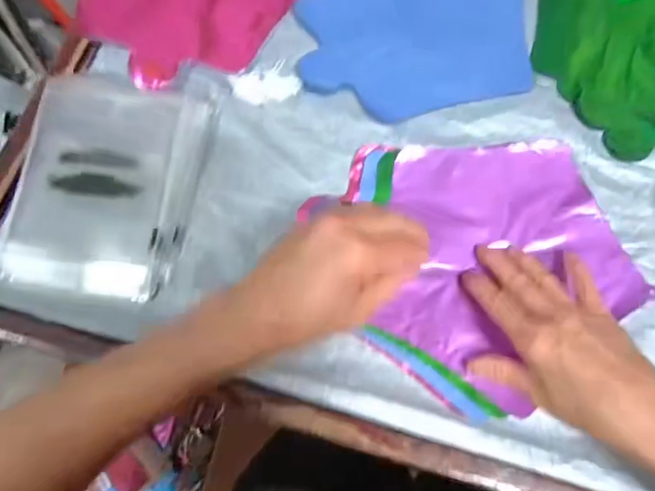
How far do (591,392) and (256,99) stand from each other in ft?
1.223

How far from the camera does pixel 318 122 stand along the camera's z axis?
0.441 meters

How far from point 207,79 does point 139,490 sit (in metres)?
0.869

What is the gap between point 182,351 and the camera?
0.968ft

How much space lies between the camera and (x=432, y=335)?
1.263 ft

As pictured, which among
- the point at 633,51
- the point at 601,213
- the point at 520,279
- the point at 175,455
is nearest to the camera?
the point at 520,279

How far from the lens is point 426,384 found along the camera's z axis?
37.3 cm

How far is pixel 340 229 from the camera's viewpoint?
0.300 meters

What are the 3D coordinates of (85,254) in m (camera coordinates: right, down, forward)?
(-0.200, 0.007, 0.414)

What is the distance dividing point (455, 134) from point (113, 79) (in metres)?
0.323

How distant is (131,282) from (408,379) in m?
0.243

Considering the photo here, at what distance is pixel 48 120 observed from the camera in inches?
17.28

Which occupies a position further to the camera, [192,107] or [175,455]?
[175,455]

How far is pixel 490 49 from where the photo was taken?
44.7 cm

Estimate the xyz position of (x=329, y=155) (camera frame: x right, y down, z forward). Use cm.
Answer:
(0.3, -8.4, 43.3)

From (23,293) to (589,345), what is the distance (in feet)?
1.442

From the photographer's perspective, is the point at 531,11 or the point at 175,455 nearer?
the point at 531,11

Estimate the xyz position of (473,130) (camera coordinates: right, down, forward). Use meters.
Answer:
(0.141, -0.110, 0.426)

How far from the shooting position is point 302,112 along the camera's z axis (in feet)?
1.458

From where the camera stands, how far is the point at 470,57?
44.5 cm

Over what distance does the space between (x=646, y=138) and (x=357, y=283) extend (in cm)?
33.4

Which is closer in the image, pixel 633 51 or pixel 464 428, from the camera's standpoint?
pixel 464 428

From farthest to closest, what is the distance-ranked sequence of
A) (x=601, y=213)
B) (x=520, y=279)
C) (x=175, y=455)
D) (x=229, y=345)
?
(x=175, y=455)
(x=601, y=213)
(x=520, y=279)
(x=229, y=345)
